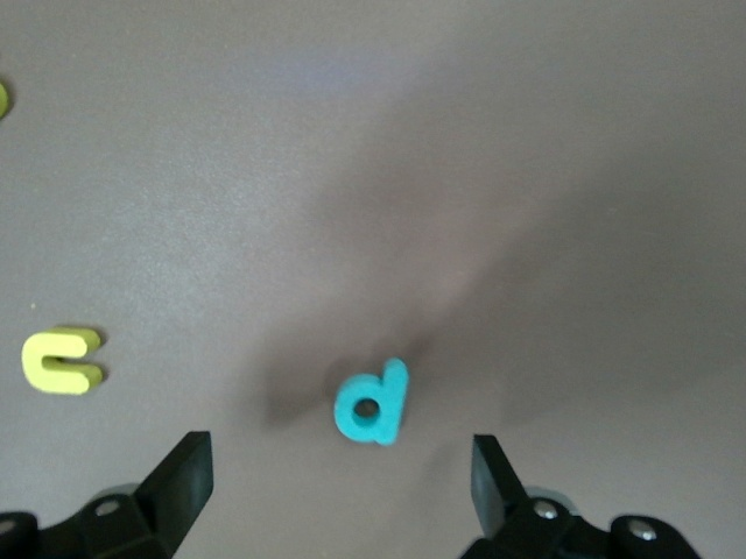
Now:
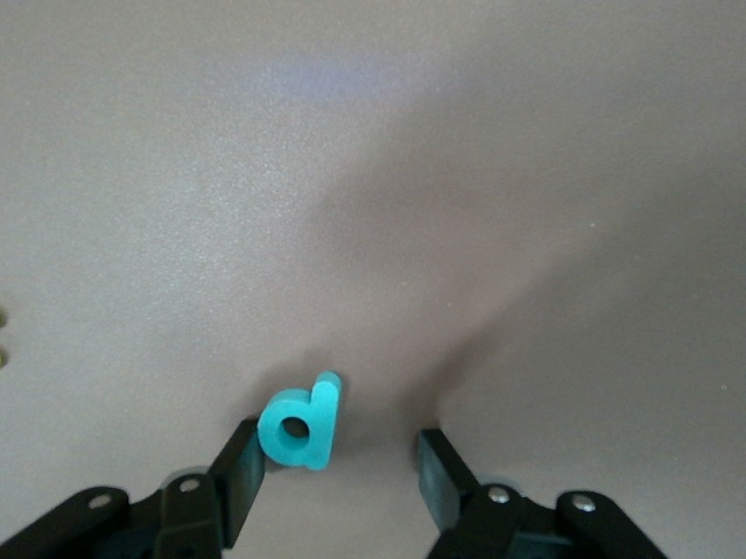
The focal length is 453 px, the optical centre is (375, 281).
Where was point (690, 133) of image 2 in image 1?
[683, 128]
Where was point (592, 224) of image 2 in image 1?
[611, 208]
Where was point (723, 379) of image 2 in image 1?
[727, 326]
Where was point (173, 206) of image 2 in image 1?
[254, 224]
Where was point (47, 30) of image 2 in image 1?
[136, 83]
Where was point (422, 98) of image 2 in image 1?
[465, 116]
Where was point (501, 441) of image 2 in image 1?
[551, 400]
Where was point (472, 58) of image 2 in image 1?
[504, 80]
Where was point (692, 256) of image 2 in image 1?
[694, 228]
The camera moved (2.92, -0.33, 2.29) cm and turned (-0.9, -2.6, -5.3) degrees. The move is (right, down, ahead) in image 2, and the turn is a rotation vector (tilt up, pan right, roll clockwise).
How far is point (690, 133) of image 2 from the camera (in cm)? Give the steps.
In image 1: (683, 128)
Lens distortion: small
Without the rotation = (683, 128) rotated by (0.9, 2.6, 5.3) degrees = (730, 146)
Shift in x = 730 − 690 = 40 px
Pixels from centre = 730 − 375 = 355 px
Depth = (focal length × move right − pixels from centre × move ahead) ÷ shift = (453 × 2.92 − 355 × 2.29) ÷ 40 = (1322.76 − 812.95) ÷ 40 = 509.81 ÷ 40 = 12.7 cm
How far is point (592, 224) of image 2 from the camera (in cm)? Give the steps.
In image 1: (611, 208)
Lens distortion: small
Without the rotation = (611, 208) rotated by (0.9, 2.6, 5.3) degrees = (645, 222)
Shift in x = 645 − 592 = 53 px
Pixels from centre = 645 − 375 = 270 px
Depth = (focal length × move right − pixels from centre × move ahead) ÷ shift = (453 × 2.92 − 270 × 2.29) ÷ 53 = (1322.76 − 618.3) ÷ 53 = 704.46 ÷ 53 = 13.3 cm
